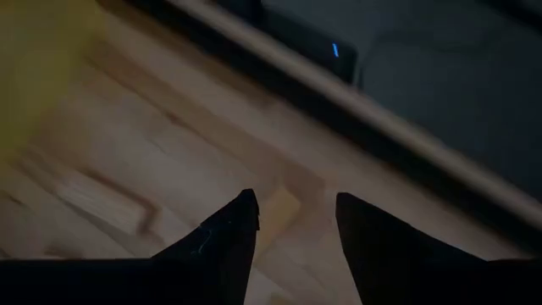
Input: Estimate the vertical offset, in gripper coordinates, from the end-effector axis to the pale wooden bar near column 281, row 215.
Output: Down by 7.2 centimeters
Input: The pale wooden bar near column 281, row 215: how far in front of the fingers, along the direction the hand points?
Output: Around 10.0 centimeters
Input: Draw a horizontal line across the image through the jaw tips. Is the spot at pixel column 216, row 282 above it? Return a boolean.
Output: False
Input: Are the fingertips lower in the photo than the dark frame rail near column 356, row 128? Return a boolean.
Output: True
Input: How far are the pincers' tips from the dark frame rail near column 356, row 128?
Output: Around 14.9 centimeters
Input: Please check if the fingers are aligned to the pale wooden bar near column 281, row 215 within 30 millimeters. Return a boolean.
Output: False
